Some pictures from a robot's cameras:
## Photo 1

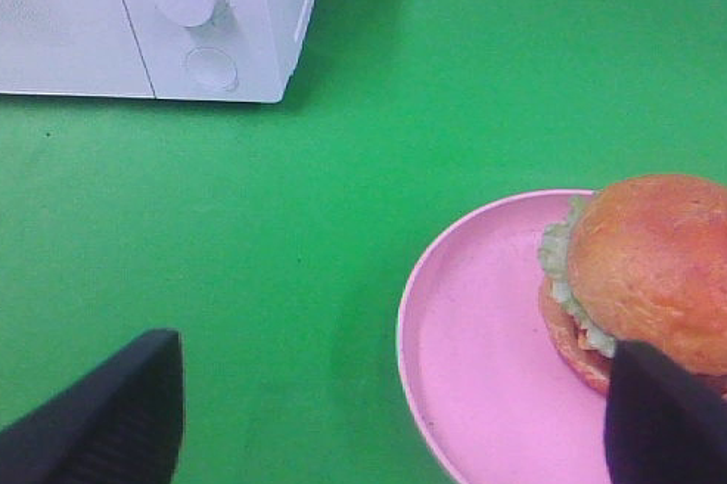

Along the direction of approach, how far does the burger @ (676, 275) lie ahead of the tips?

16.4 cm

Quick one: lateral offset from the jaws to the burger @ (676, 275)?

right 11.4 cm

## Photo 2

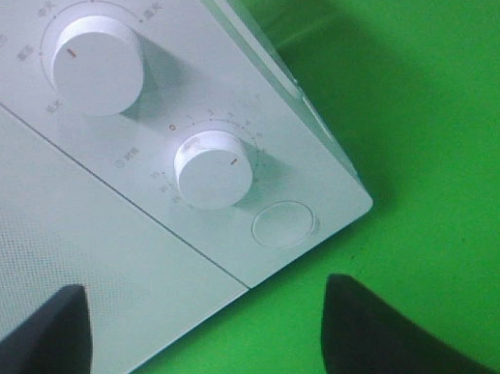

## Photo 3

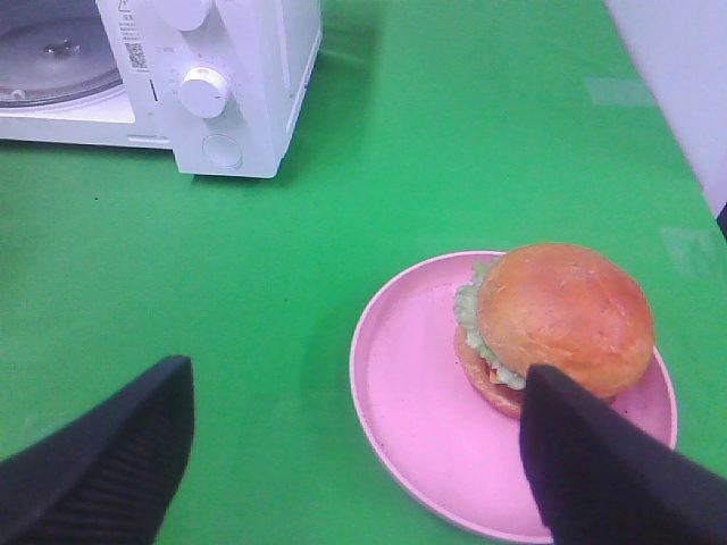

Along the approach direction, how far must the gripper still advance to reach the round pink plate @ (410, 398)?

22.0 cm

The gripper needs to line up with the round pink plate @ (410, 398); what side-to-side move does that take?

right 3.6 cm

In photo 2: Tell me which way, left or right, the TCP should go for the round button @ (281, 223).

right

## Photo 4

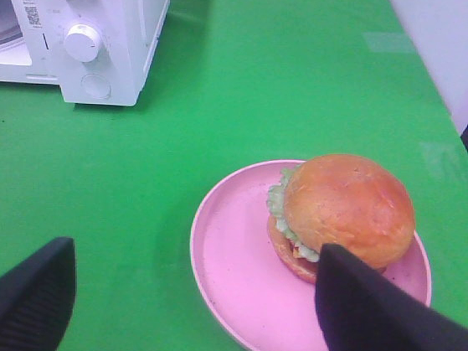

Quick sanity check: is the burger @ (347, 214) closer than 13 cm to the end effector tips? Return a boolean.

false

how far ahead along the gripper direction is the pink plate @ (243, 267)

22.0 cm

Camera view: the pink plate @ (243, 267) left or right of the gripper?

right

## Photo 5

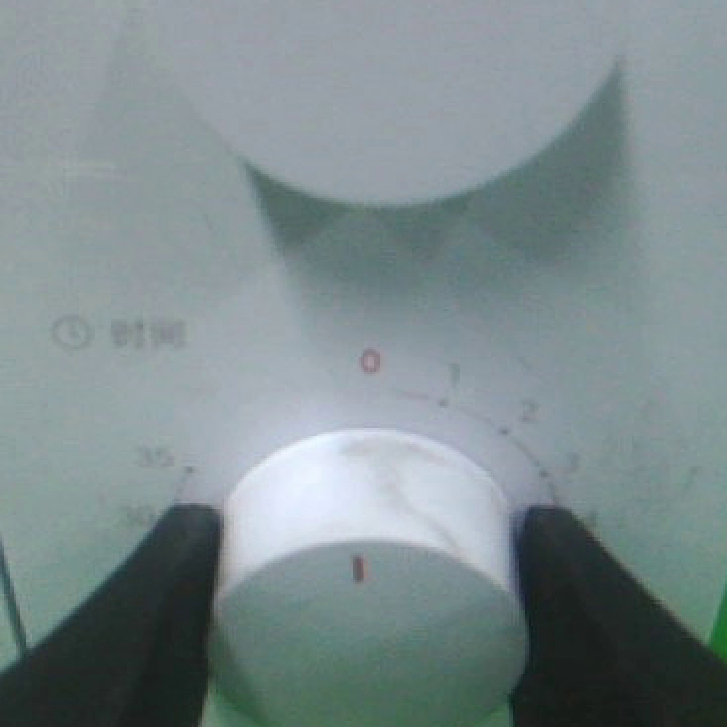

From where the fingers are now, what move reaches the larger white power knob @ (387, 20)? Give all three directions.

right 0.1 cm, up 6.7 cm and back 2.6 cm

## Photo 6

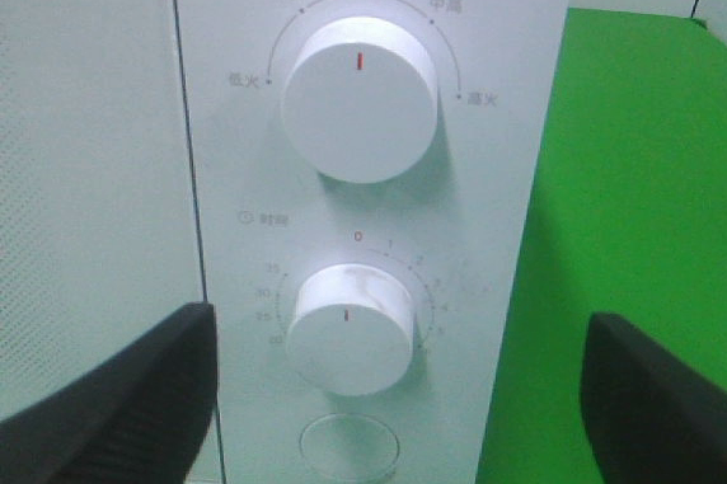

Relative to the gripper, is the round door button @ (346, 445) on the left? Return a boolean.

true

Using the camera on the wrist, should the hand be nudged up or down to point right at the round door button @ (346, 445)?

down

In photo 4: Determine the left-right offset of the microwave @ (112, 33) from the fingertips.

left 8.7 cm

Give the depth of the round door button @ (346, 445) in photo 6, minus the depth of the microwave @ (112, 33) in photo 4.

-23.0 cm

